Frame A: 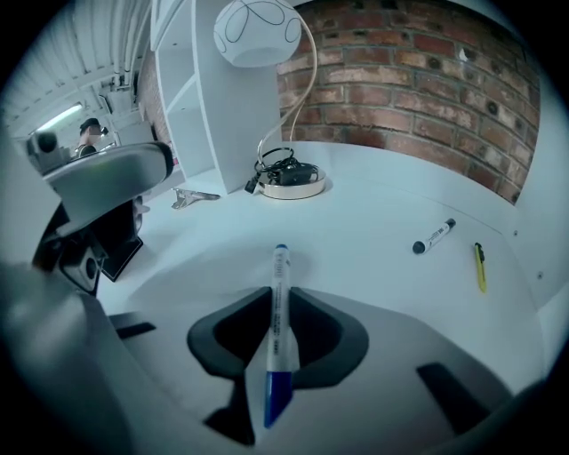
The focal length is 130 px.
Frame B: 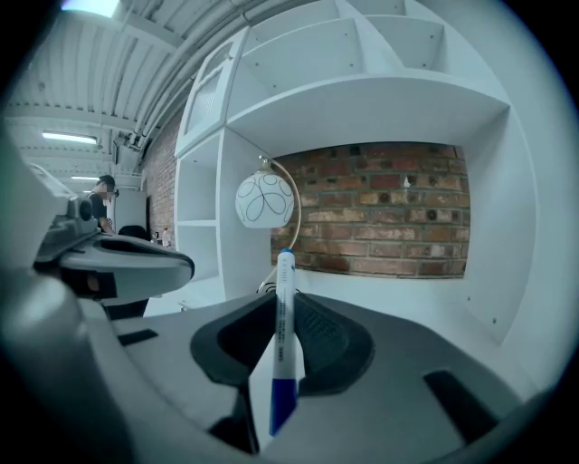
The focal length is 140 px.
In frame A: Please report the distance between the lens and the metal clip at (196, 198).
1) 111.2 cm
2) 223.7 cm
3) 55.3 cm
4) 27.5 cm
4) 27.5 cm
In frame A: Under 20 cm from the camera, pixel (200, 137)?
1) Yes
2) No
2) No
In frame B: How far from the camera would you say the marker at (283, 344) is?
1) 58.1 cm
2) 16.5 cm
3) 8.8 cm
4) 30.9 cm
3) 8.8 cm
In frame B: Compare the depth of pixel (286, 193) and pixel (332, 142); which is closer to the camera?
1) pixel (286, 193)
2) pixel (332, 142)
1) pixel (286, 193)
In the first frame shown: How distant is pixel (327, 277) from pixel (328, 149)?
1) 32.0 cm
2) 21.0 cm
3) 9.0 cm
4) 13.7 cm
1) 32.0 cm
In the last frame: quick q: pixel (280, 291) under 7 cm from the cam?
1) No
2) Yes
1) No
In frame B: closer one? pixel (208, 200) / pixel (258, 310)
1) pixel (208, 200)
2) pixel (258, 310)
2) pixel (258, 310)
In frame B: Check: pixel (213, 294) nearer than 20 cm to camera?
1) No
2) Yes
1) No
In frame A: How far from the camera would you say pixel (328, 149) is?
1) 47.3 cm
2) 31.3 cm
2) 31.3 cm
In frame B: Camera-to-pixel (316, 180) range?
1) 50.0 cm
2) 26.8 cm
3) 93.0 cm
1) 50.0 cm
